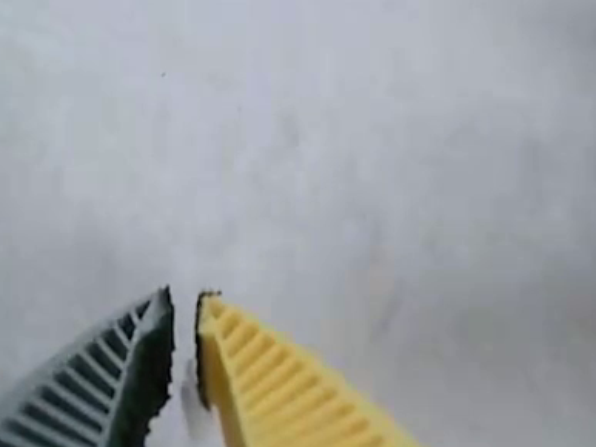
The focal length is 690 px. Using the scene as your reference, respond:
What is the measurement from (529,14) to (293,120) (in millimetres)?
85

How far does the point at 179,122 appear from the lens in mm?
212

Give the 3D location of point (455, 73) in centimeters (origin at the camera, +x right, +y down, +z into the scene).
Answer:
(4.9, -4.7, 22.0)

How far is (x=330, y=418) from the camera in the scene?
100 mm

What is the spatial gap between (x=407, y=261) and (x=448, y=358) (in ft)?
0.090

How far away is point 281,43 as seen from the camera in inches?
8.74

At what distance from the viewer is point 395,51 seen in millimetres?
222

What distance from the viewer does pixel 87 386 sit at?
0.100 metres

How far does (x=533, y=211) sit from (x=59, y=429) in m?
0.151

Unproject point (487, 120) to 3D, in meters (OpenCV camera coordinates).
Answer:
(0.056, -0.031, 0.214)

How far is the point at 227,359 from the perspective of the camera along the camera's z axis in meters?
0.112

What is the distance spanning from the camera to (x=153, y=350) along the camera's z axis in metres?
0.114

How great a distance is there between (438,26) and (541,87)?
37mm

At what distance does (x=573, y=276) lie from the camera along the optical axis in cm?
19.6

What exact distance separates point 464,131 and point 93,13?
5.04 inches

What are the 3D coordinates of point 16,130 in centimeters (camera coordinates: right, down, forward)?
(-8.9, -2.9, 21.1)

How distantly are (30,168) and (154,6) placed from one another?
70mm

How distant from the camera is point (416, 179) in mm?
206
